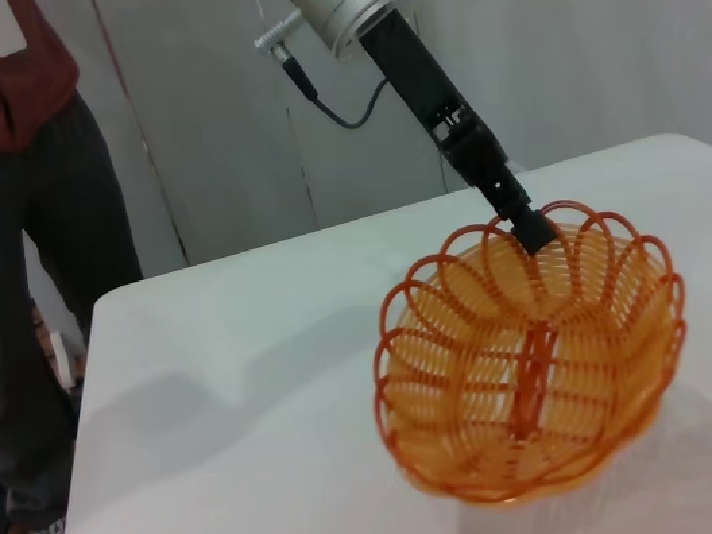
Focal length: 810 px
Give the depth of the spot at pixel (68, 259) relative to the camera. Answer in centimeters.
141.2cm
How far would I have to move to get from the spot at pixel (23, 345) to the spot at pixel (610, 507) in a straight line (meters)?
1.111m
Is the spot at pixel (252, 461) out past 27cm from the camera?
Yep
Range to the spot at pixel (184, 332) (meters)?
0.670m
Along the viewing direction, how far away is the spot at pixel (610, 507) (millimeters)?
419mm
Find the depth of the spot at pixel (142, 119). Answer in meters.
2.022m
